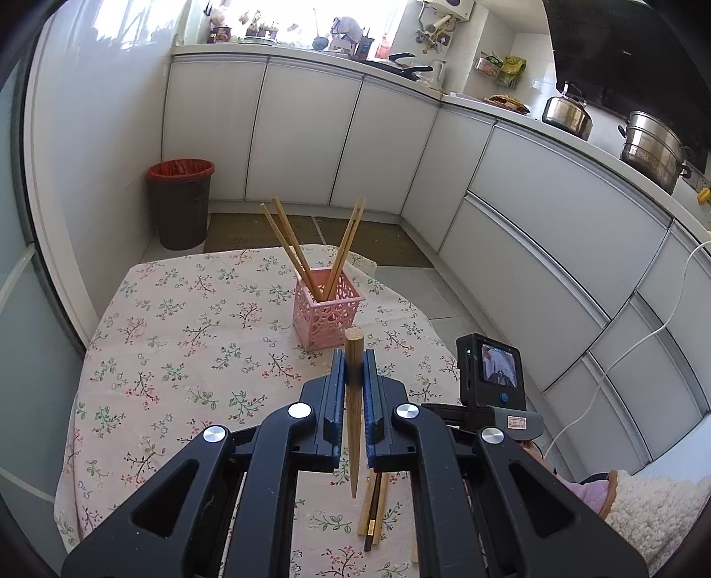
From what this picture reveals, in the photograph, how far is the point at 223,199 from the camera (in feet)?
3.570

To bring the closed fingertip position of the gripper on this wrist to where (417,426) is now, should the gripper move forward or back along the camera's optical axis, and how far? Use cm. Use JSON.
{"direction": "back", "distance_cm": 6.0}

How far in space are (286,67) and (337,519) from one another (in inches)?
49.91

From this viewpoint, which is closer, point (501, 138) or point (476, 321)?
point (501, 138)

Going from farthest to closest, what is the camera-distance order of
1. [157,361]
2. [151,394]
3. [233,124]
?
[233,124] > [157,361] > [151,394]

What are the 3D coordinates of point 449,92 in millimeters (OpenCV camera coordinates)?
(578, -1215, 1286)

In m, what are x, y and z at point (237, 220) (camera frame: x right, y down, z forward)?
(-0.529, -0.315, 1.126)

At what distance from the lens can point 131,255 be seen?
685mm

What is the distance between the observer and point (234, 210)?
3.784 ft

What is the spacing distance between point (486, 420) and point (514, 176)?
0.868 metres

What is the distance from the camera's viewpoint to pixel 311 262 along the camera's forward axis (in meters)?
0.561

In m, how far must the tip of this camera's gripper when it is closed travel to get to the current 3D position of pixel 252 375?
0.267

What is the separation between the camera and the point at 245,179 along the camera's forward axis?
1.057 m

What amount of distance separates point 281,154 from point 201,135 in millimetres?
362

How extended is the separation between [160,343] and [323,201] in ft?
3.528

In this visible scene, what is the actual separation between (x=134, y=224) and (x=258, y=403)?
0.810m

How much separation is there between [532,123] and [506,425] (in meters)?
0.912

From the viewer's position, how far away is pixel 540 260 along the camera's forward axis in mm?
703

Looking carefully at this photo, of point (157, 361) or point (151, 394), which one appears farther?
point (157, 361)

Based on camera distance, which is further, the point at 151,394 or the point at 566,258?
the point at 566,258

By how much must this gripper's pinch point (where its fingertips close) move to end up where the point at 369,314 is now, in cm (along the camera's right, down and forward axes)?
(2.5, 0.8, 37.4)

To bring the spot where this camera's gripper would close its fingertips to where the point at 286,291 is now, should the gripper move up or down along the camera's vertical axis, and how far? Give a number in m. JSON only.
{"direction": "up", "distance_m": 0.035}

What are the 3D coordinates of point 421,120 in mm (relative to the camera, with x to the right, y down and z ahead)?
(313, -803, 1091)

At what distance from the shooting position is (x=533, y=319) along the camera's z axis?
73.1 centimetres

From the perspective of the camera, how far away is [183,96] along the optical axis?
0.701 metres

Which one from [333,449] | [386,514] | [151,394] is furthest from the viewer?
[151,394]

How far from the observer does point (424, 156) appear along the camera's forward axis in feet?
3.986
